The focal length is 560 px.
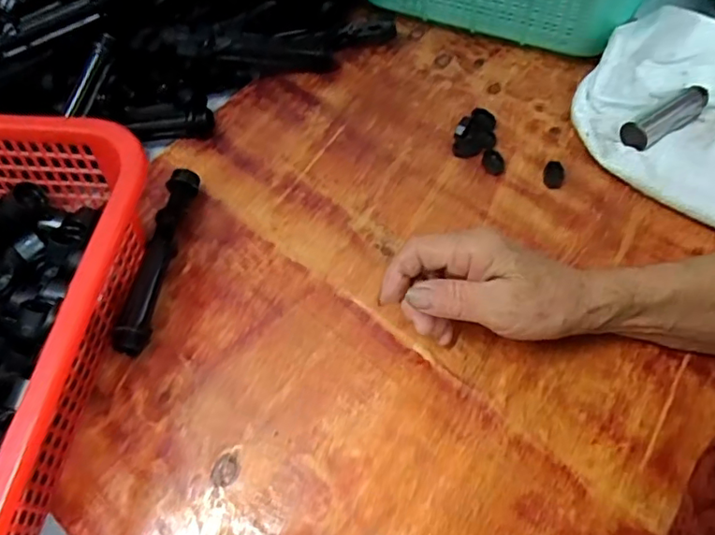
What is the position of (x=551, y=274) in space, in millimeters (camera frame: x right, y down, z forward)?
(111, 4, 321)

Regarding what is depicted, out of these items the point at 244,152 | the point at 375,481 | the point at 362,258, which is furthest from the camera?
the point at 244,152

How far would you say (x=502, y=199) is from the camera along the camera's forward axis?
1.418 ft

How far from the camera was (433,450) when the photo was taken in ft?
1.12

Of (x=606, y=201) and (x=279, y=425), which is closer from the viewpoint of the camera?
(x=279, y=425)

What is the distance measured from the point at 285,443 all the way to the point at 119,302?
0.479 ft

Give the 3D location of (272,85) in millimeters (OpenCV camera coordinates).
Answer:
(-76, -164, 504)

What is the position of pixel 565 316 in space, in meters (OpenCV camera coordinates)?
(0.119, 0.028, 0.320)

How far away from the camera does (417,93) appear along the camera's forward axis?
49.1 centimetres

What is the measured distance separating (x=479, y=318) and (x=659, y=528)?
0.508 ft

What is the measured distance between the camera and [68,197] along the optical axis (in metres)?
0.41

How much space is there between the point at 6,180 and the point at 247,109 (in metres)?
0.20

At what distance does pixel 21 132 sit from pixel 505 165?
349 millimetres

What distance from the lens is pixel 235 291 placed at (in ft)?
1.32

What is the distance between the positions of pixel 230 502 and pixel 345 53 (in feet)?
1.27

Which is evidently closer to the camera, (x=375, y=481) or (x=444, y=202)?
(x=375, y=481)

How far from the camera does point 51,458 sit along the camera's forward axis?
318 mm

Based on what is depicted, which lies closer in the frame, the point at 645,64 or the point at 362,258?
the point at 362,258

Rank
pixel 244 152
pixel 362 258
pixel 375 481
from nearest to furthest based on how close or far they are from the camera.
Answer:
pixel 375 481, pixel 362 258, pixel 244 152

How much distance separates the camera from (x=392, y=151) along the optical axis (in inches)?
18.05

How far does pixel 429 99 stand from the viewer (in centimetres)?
48.9

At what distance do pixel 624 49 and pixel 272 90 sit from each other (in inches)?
11.61

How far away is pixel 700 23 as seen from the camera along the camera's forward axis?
18.37 inches
